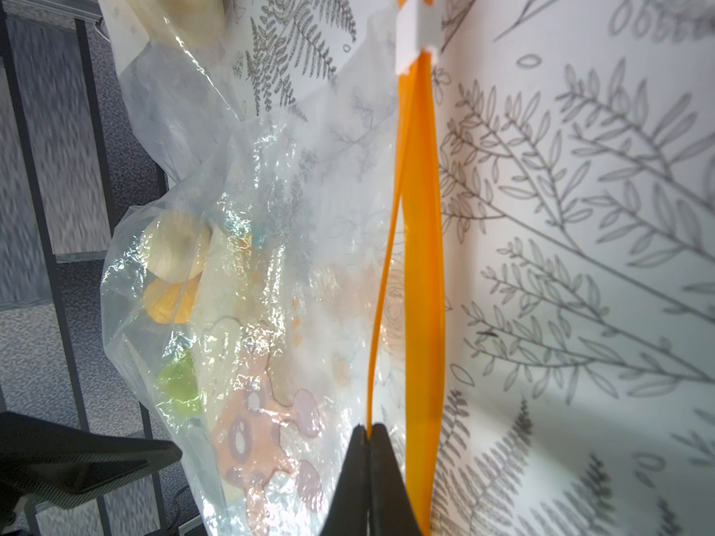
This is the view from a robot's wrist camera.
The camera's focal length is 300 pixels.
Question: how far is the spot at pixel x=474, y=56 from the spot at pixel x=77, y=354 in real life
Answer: ~761 mm

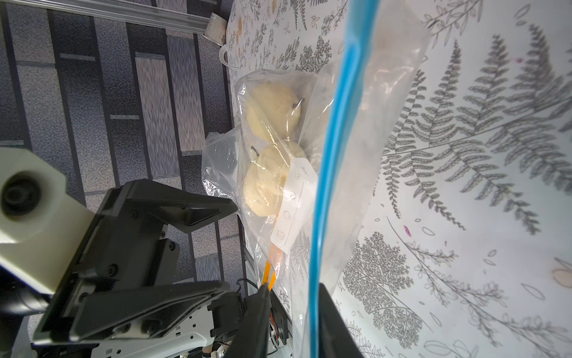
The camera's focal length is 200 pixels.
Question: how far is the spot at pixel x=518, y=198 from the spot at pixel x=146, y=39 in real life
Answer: ~872 mm

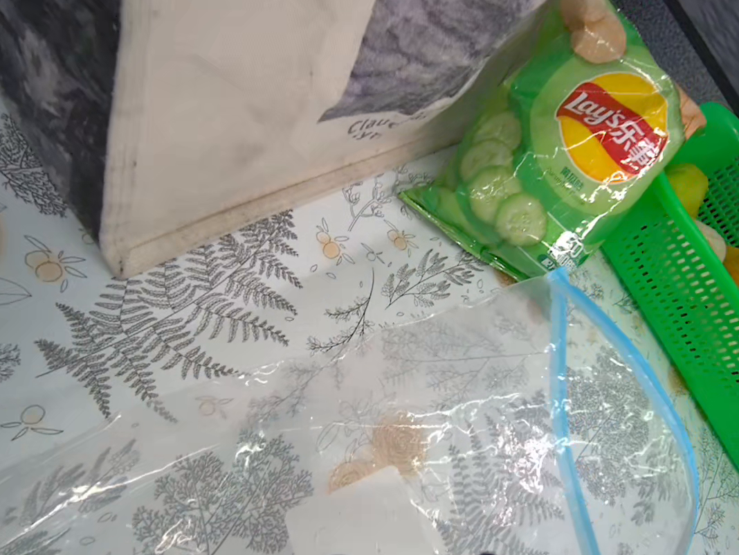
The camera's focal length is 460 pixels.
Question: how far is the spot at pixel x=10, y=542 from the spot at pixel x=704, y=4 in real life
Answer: ~779 mm

